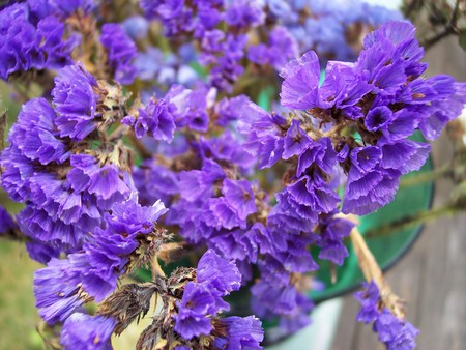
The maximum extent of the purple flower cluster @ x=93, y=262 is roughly 3.8 centimetres.
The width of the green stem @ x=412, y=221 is 0.3 centimetres.
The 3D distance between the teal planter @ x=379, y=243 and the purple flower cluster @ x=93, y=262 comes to 13.8 centimetres.
